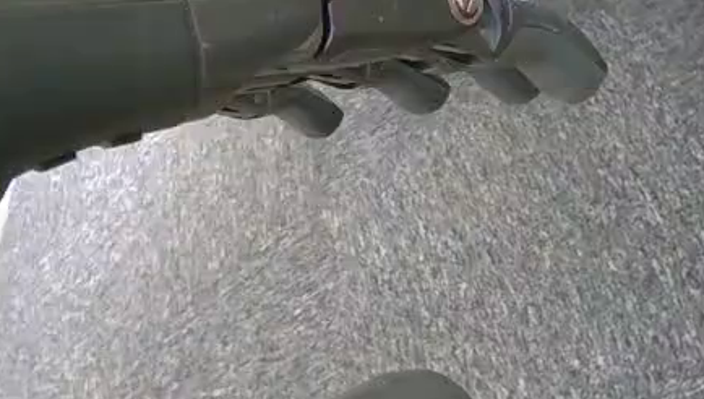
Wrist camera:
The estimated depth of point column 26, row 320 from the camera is 144 cm.
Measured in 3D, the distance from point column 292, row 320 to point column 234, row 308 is 13 cm.
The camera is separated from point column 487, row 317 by 75 cm.
